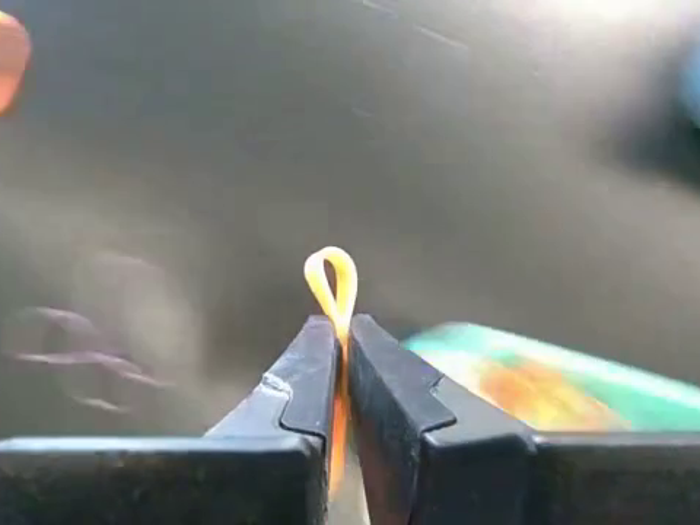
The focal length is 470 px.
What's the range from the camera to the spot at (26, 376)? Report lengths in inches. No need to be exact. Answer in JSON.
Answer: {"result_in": 9}
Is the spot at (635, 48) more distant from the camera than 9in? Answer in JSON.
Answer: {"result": true}
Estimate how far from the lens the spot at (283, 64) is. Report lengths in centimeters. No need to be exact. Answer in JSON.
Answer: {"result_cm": 26}
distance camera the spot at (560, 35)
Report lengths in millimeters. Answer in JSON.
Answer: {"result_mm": 286}
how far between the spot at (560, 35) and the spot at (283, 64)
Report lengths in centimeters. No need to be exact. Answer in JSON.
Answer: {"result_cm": 16}
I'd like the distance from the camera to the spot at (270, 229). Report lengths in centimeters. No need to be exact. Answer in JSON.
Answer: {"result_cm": 25}
